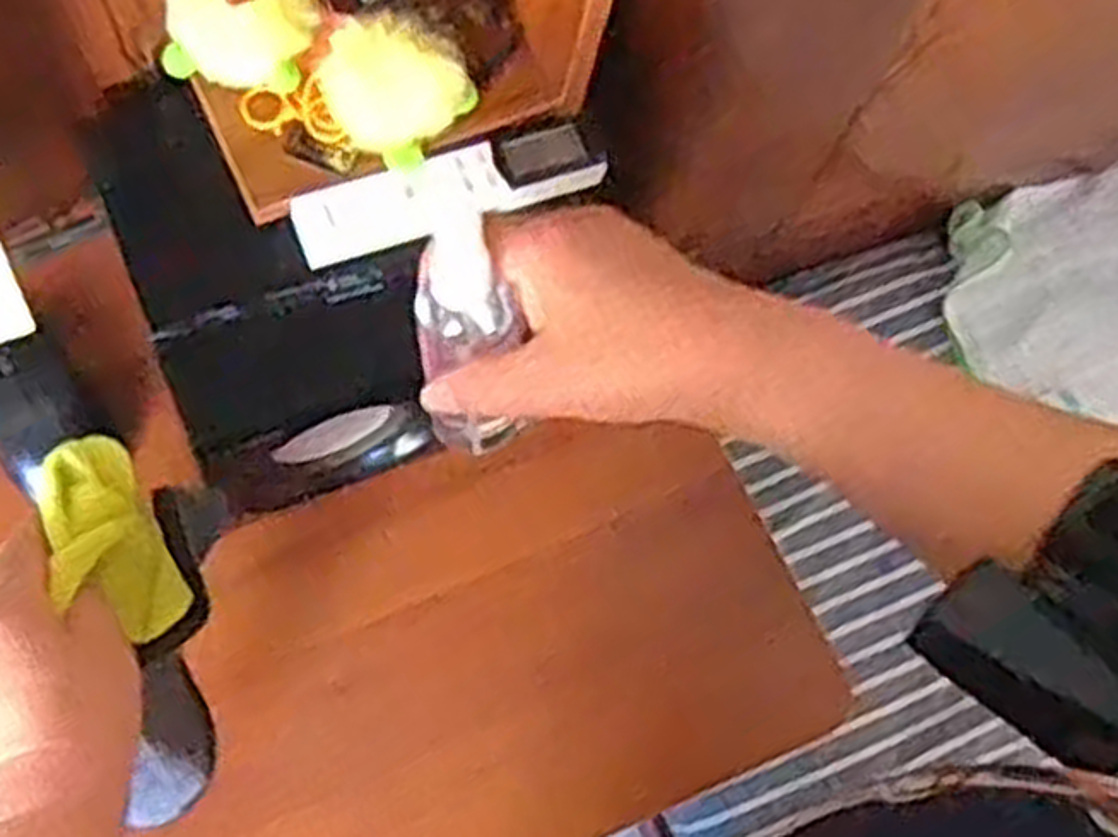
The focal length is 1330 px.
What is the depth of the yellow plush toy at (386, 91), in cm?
61.1
